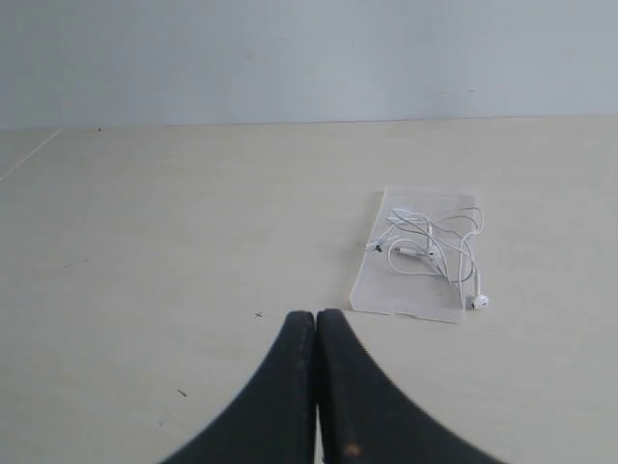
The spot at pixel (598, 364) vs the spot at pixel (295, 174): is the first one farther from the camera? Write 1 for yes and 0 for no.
0

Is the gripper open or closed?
The gripper appears to be closed.

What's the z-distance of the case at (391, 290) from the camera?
Close to 493 mm.

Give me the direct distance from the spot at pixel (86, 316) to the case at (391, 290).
Close to 372 mm.

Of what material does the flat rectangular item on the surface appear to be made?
Clear plastic.

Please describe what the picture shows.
A dark gripper extends over a beige surface on which a thin, see-through rectangular item lies with a tangled white cord on top of it, and a few small dark specks are scattered nearby.

